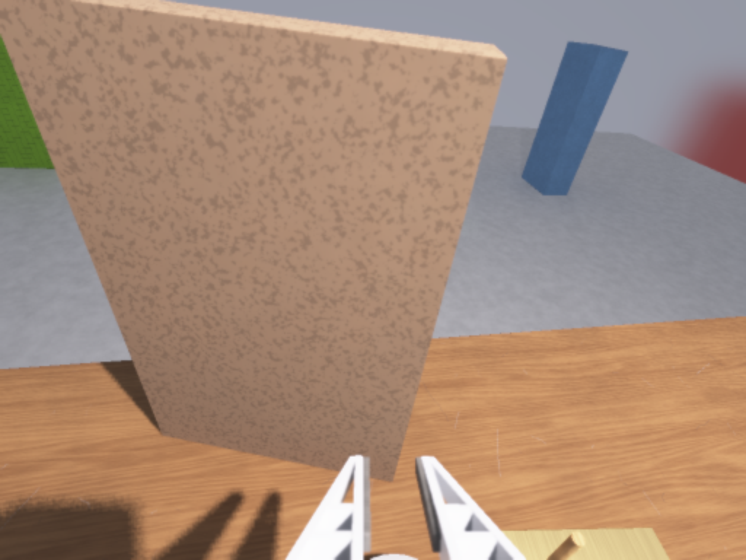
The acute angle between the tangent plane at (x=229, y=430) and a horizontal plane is 90 degrees.
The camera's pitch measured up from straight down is 53 degrees.
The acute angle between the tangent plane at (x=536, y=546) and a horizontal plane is 0 degrees.
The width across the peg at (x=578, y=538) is 0.6 cm.
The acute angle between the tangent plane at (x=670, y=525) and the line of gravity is 90 degrees.
